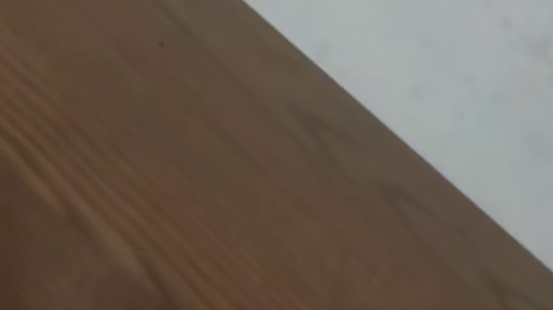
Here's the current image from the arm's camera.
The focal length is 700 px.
Distance of the spot at 462,110 from the lens? In cm, please. The distance from the camera to the spot at 462,110 is 61.1 cm.
What's the camera's distance to the spot at 229,58? In cm, please. The camera's distance to the spot at 229,58 comes out to 54.2 cm.
The spot at 148,16 is how far from the camera? In cm, please. The camera's distance to the spot at 148,16 comes out to 50.7 cm.
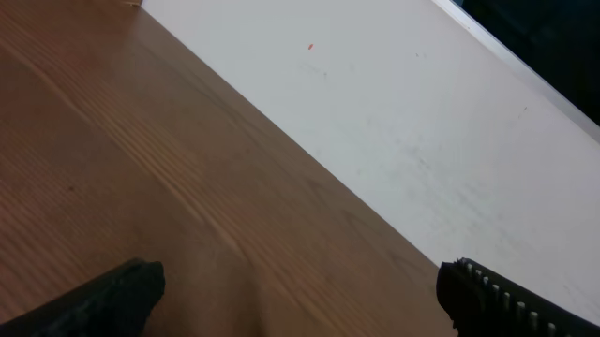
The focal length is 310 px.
Distance of the spot at 207,267 from the lens? In cm, please. The distance from the camera to the spot at 207,267 is 28.9 cm.
What's the camera's distance to the spot at 225,321? In cm, please. The camera's distance to the spot at 225,321 comes out to 26.1 cm.
The spot at 381,109 is how far from the camera? In cm, please. The camera's distance to the spot at 381,109 comes out to 57.2 cm.
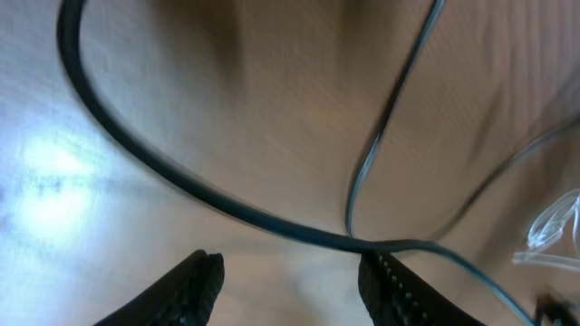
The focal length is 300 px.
Distance of the spot at 329,88 from the lens? In cm, please. The distance from the camera to the spot at 329,88 is 16.1 cm.
What's the camera's distance to the spot at 226,311? In cm, please. The camera's distance to the spot at 226,311 comes out to 23.8 cm.
The spot at 414,254 is how far from the camera? In cm, please. The camera's distance to the spot at 414,254 comes out to 32.6 cm.
